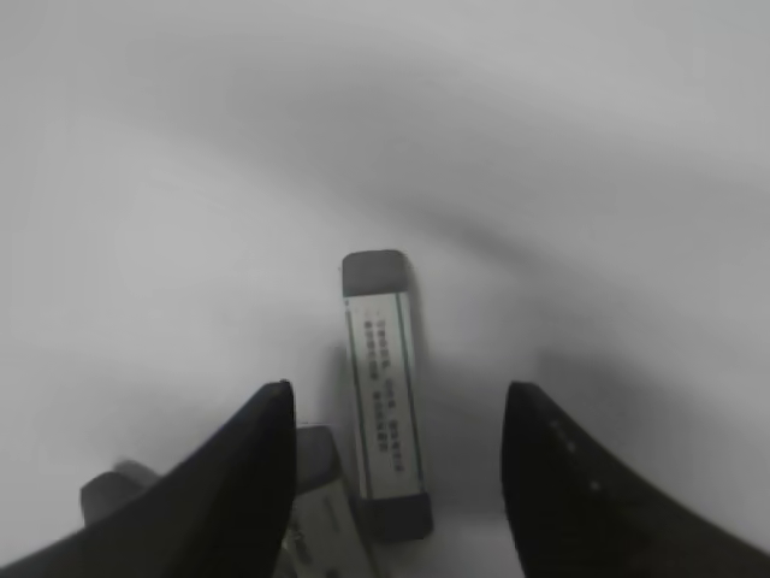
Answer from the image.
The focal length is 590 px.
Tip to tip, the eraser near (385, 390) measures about 7.0 centimeters.
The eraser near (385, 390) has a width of 1.5 centimeters.
